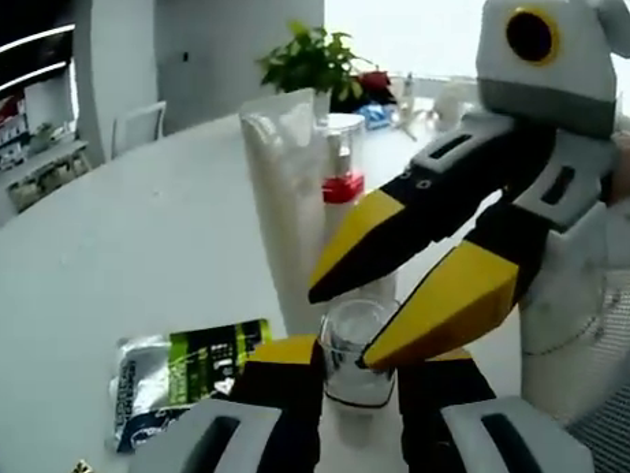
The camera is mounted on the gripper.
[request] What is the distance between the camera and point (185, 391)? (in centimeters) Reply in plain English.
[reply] Point (185, 391) has a depth from the camera of 18.9 cm.
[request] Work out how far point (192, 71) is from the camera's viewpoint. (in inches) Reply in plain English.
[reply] Point (192, 71) has a depth from the camera of 96.0 in.
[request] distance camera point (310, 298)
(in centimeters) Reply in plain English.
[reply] The camera is separated from point (310, 298) by 10.5 cm.
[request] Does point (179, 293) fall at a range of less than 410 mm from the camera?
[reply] yes
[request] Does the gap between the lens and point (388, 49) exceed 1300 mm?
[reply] yes
